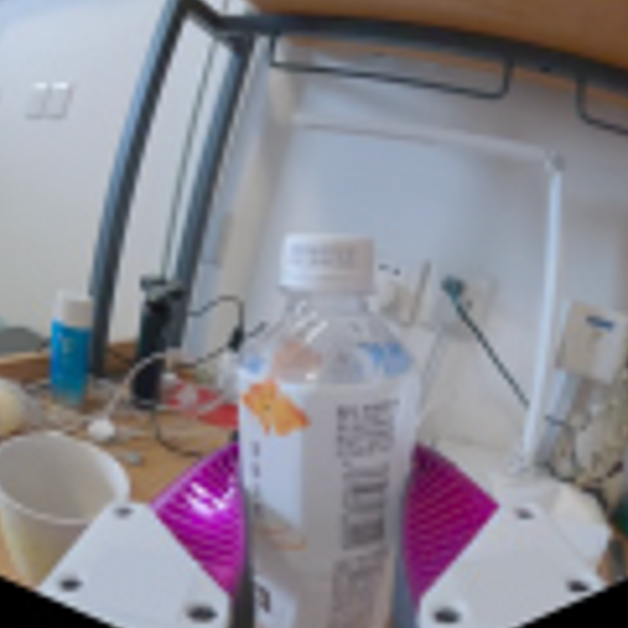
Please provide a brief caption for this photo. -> Gripper around a bottle at a cluttered desk
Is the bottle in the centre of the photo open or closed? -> The bottle is closed, with its cap in place.
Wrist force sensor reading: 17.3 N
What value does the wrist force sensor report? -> The wrist force sensor reports 17.3 N.
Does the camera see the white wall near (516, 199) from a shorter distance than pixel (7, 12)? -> Yes
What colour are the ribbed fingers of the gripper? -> The ribbed fingers are magenta-purple.
